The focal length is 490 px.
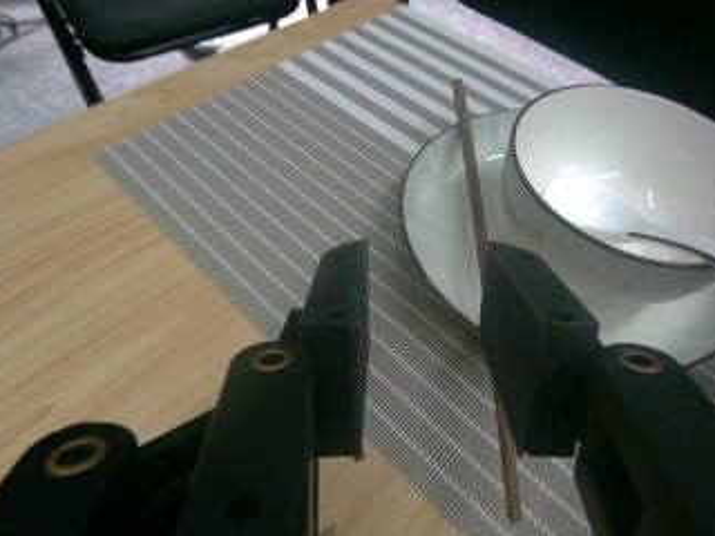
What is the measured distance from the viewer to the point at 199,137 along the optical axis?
32.7cm

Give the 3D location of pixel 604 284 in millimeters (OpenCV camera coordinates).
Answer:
(101, 7, 194)

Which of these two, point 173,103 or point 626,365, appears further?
point 173,103

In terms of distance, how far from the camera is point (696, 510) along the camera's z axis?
45 millimetres

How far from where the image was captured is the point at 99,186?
0.30 m

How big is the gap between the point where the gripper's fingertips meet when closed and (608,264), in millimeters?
107

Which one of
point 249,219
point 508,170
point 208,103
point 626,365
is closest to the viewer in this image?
point 626,365

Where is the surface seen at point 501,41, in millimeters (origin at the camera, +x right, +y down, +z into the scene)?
(397, -624, 1312)

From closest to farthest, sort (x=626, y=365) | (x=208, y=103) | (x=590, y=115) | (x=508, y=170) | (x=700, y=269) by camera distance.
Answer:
(x=626, y=365) → (x=700, y=269) → (x=508, y=170) → (x=590, y=115) → (x=208, y=103)

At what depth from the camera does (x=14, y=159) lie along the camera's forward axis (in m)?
0.32

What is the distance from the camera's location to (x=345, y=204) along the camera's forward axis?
0.29 meters

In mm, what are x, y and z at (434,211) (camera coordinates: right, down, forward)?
(43, -32, 270)

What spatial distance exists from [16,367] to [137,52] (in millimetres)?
674

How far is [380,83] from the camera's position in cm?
36.5

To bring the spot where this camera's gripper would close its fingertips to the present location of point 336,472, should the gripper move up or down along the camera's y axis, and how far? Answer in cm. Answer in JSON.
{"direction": "down", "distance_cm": 7.7}

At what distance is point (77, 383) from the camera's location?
226mm

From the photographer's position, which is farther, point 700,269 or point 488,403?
point 488,403

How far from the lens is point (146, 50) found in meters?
0.77

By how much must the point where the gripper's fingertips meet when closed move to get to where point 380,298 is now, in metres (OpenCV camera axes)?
(-0.003, 0.008, 0.138)

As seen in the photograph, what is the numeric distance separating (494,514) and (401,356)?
0.08 m

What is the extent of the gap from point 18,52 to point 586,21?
157.6 centimetres

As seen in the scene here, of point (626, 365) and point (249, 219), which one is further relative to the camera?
point (249, 219)

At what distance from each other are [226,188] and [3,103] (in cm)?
139.9

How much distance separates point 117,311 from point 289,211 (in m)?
0.10

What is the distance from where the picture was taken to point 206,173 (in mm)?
307

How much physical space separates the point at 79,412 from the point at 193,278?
8.0 centimetres

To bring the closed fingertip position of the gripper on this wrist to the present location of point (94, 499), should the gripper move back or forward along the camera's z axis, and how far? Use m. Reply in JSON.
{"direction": "back", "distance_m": 0.062}
